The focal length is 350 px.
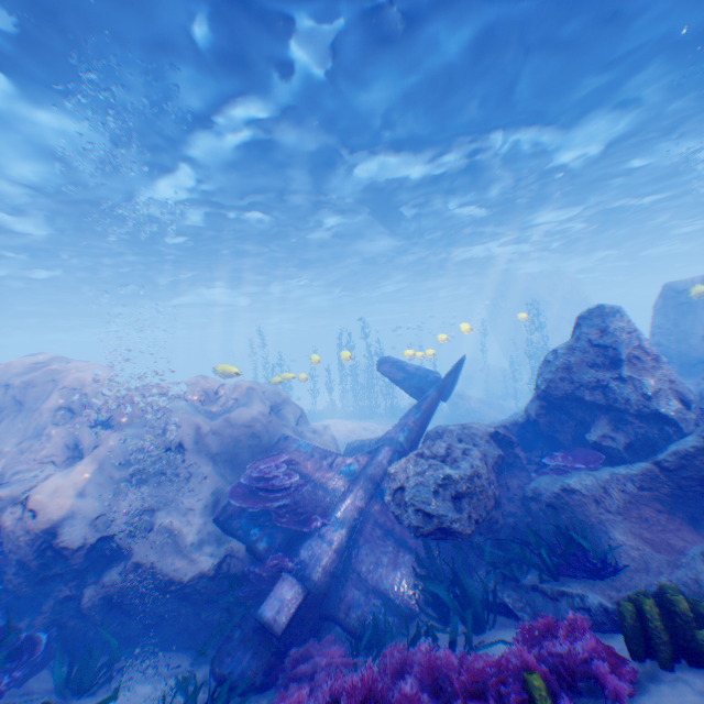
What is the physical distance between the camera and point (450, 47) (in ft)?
31.8

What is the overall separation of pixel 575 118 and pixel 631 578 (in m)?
15.1

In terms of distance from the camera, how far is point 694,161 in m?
17.3

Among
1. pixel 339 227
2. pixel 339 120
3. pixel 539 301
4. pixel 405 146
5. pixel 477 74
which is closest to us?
pixel 477 74

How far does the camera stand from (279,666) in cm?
574

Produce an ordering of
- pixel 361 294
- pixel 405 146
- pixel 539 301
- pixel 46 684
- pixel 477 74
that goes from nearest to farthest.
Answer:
pixel 46 684 < pixel 477 74 < pixel 405 146 < pixel 539 301 < pixel 361 294

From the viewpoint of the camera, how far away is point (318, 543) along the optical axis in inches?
280

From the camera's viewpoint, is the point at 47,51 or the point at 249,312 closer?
the point at 47,51

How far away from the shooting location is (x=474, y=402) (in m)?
26.3

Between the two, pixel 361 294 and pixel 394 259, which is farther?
pixel 361 294

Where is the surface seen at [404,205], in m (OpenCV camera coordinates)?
(2.86, -8.02, 19.23)

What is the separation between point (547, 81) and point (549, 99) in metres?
0.97

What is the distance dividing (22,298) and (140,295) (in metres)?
9.17

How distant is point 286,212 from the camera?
18.9 m

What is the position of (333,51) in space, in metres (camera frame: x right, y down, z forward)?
(-0.49, -8.09, 9.47)

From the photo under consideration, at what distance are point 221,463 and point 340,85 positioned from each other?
37.7ft

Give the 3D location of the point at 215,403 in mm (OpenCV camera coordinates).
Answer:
(-4344, 1622, 11164)

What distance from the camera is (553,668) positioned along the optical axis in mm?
3412

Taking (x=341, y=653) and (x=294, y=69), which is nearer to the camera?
(x=341, y=653)

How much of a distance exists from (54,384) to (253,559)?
879 centimetres

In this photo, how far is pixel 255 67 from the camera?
9758 millimetres

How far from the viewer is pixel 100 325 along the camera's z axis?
47.2 m

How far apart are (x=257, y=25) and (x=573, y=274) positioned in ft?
146
